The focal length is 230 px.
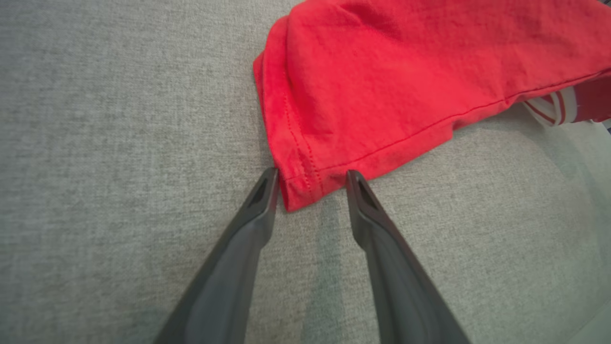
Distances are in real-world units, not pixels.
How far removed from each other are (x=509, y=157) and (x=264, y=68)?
0.658 feet

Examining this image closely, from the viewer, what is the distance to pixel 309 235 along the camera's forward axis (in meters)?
0.103

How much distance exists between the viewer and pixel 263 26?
14.7cm

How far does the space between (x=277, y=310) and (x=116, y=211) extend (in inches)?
2.67

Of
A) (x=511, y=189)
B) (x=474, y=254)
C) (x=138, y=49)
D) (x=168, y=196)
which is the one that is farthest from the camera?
(x=511, y=189)

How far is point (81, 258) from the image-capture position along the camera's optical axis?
7.2 cm

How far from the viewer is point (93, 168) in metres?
0.082

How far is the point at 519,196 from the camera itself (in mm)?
171

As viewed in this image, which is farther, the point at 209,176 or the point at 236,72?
the point at 236,72

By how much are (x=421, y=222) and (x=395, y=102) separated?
0.071 meters

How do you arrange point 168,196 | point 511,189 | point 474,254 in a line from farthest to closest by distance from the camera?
point 511,189
point 474,254
point 168,196

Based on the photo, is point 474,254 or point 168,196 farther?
point 474,254

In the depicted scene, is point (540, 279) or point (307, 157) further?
point (540, 279)

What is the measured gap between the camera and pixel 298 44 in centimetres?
12.9

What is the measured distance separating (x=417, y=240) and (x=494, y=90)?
0.130 meters

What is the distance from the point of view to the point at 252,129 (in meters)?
0.113

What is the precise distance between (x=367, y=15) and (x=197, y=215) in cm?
15.2

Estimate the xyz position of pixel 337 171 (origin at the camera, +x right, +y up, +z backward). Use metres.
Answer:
(0.016, -0.002, -0.115)

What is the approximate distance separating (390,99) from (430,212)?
2.73 inches

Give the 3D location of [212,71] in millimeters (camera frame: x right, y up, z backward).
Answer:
(-47, 48, -118)

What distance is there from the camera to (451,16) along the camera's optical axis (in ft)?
0.501

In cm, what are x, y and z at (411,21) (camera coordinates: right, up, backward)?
(7.0, 9.7, -15.2)

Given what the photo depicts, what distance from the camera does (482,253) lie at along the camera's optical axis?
0.447 ft
